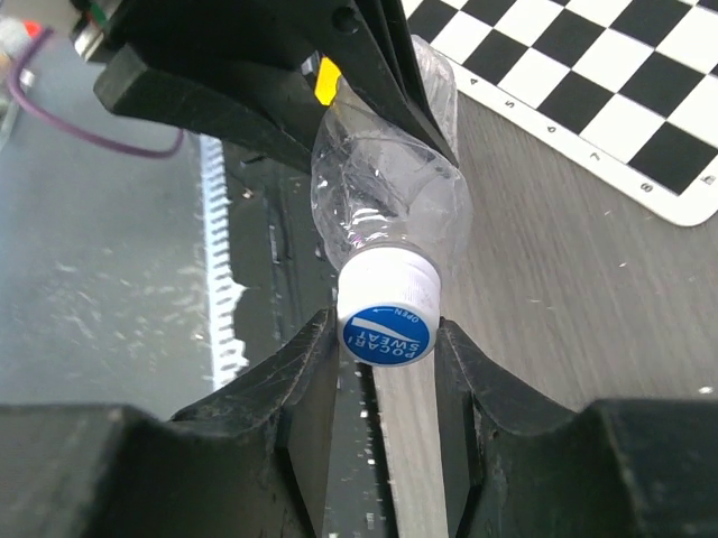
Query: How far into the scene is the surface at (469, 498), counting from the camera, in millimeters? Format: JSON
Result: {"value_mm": 80}
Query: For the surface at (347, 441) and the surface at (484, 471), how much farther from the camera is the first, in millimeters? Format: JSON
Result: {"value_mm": 262}
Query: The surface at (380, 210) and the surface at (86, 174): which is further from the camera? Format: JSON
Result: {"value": "surface at (86, 174)"}
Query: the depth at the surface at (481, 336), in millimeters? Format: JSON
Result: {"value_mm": 307}
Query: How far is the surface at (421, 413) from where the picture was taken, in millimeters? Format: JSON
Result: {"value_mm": 312}
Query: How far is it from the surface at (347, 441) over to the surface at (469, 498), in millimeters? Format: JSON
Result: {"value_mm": 264}
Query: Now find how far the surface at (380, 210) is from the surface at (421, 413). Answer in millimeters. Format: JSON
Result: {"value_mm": 194}
